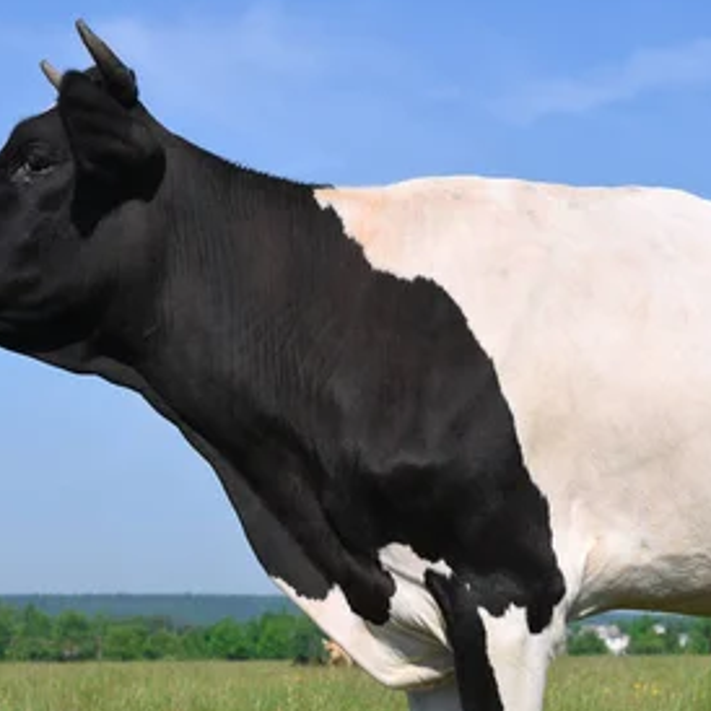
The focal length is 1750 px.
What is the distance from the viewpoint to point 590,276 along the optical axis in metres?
6.17

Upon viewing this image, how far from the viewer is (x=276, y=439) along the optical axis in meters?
6.32

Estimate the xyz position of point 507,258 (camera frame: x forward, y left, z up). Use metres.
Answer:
(6.18, -0.54, 0.35)

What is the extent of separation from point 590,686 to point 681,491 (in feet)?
40.0

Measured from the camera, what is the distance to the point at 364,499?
6001mm

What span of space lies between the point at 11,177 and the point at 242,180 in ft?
2.74

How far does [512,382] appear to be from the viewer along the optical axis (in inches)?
232

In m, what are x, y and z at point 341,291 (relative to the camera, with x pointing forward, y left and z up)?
(6.28, 0.05, 0.23)

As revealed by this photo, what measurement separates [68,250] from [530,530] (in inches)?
76.5

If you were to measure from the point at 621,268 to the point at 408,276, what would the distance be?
764mm

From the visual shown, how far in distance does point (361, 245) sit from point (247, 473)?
0.94 metres

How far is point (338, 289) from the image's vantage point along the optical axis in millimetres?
6287

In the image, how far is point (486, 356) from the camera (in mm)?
5945

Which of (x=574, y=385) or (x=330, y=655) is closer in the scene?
(x=574, y=385)

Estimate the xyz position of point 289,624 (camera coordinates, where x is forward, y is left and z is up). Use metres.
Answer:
(78.17, 2.93, -11.97)

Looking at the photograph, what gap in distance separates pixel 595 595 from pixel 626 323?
96 centimetres

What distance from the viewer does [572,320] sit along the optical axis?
604 cm

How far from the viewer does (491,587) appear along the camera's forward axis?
18.9ft

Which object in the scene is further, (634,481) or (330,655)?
(330,655)

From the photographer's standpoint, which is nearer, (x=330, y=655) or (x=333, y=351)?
(x=333, y=351)

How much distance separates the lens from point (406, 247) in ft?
20.6
